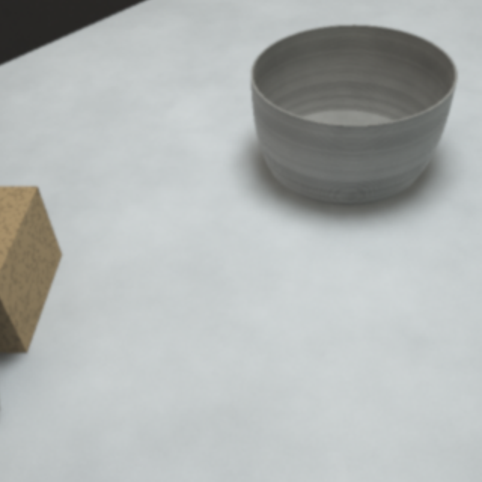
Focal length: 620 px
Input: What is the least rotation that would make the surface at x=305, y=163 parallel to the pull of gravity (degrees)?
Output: 6
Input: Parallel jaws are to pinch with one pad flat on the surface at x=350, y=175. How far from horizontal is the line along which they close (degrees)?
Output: 8
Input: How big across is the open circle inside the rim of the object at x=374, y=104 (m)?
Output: 0.104
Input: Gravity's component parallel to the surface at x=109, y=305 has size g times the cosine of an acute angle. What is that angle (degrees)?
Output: 90
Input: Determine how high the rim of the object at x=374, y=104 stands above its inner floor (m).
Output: 0.051
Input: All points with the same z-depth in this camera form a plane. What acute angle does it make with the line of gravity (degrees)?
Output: 43
